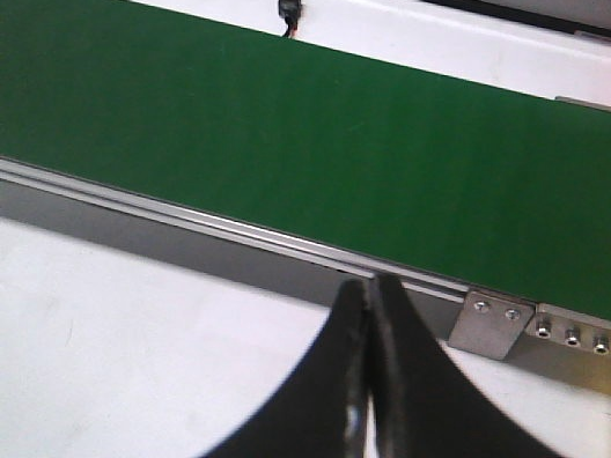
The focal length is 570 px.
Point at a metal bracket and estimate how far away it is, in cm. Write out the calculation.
Position in the image: (492, 322)
Endpoints: (459, 315), (521, 333)
Size in pixels = sqrt((521 - 459)**2 + (333 - 315)**2) = 65 px
Physical size ~ 3.3 cm
Distance from the camera = focal length * physical size / size in pixels = 570 * 3.3 / 65 = 28.9 cm
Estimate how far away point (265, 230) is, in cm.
29.8
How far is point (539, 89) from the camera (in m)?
0.480
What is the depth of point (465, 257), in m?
0.294
